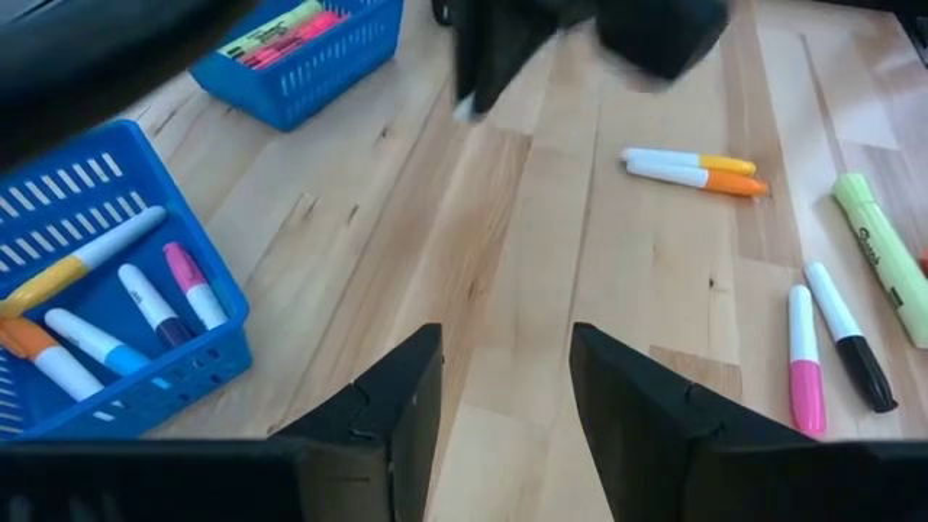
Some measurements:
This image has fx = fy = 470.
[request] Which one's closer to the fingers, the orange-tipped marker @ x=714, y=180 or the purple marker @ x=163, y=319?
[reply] purple marker
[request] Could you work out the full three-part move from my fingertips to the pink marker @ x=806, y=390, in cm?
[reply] 15.2 to the right, 7.7 down, 9.2 forward
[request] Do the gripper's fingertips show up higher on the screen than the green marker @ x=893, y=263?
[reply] no
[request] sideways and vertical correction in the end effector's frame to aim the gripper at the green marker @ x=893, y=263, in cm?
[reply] 23.2 to the right, 3.3 down
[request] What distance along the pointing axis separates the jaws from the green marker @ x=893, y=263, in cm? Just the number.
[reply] 15.3
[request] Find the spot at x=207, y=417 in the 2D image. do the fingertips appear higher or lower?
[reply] higher
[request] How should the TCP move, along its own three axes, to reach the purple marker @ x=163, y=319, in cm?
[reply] 15.8 to the left, 4.6 down, 10.6 forward
